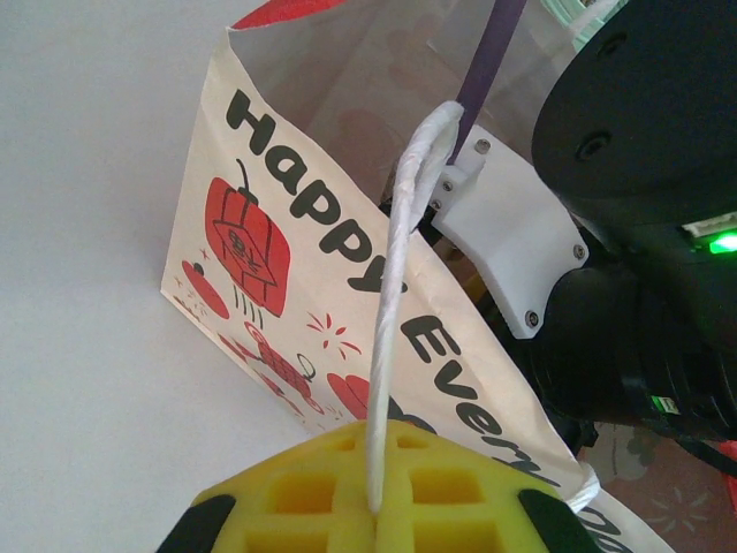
What's the remaining forward stroke to the bag at (x=274, y=262) (cm)? Answer in JSON.

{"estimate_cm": 6.3}

What's the planar correction from the current tool axis to the bag at (x=274, y=262) (cm)? Answer in JSON. Use signs: + is right and up.

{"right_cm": -3.2, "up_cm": 1.3}

